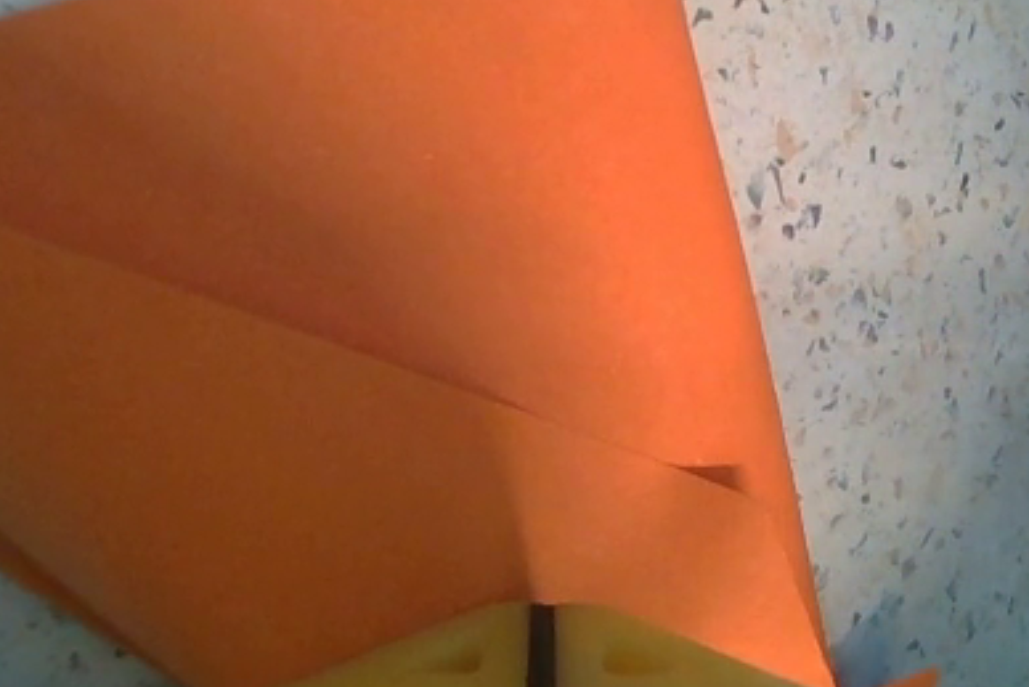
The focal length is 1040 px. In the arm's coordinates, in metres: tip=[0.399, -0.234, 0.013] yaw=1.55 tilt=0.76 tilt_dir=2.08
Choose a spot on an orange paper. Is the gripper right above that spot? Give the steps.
Orange paper: pixel (343, 330)
Where the gripper would land: (521, 641)
Error right in the image ≈ -0.019 m
Error up in the image ≈ 0.032 m
Image right, in the arm's axes = (cos(yaw), sin(yaw)) = (cos(1.55), sin(1.55)) = (0.021, 1.000)
Image up, in the arm's axes = (-sin(yaw), cos(yaw)) = (-1.000, 0.021)
Move = error right × image right + error up × image up = -0.019 × (0.021, 1.000) + 0.032 × (-1.000, 0.021) = (-0.032, -0.018) m
New position = tip + move = (0.399, -0.234) + (-0.032, -0.018) = (0.367, -0.252) m
Length of the move = √((-0.032)² + (-0.018)²) = 0.037 m
Lined up (within 0.02 m)? 0.037 ≥ 0.02, so no
